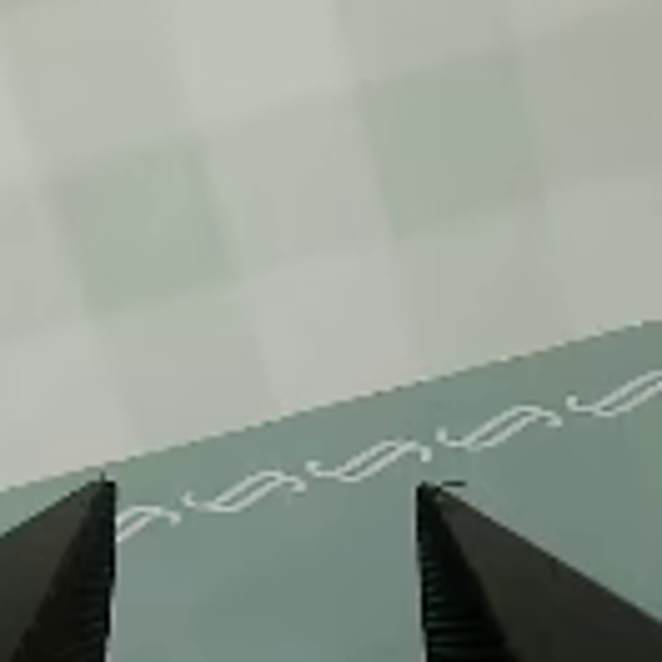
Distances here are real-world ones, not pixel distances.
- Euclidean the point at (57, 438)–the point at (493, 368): 0.117 meters.
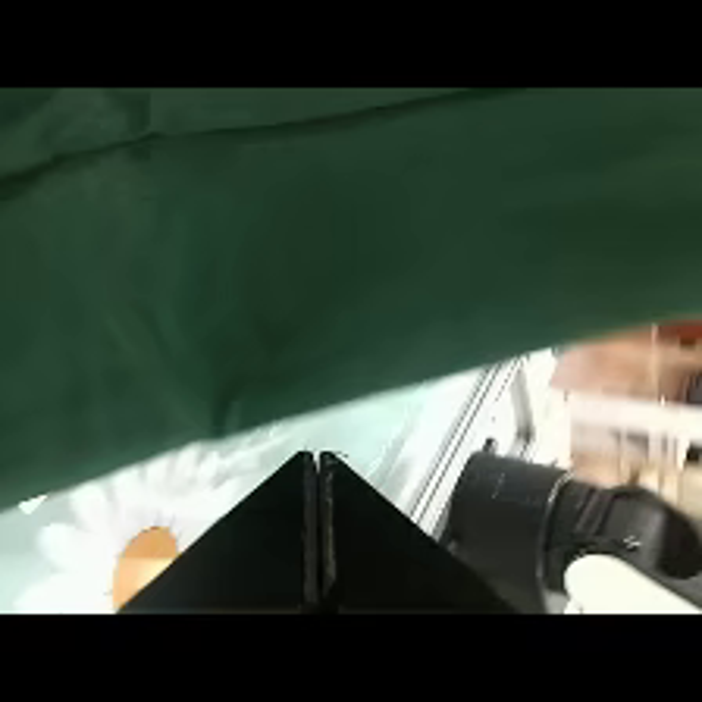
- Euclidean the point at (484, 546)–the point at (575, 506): 0.072 meters.
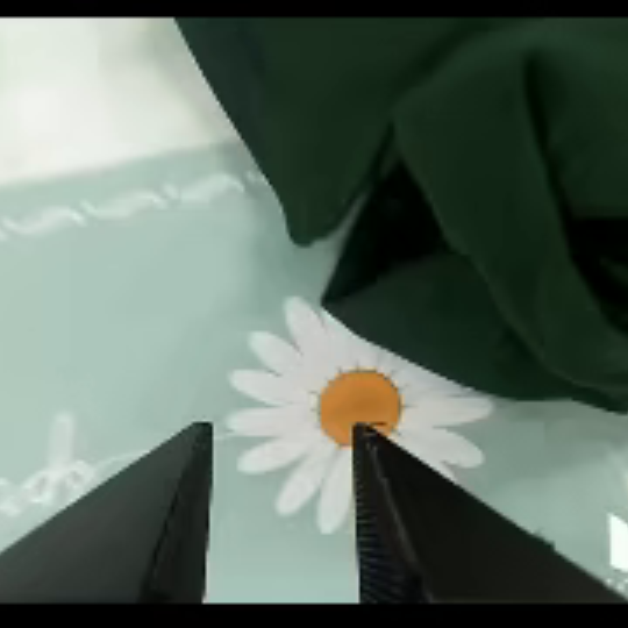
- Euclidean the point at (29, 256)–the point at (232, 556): 0.165 meters.
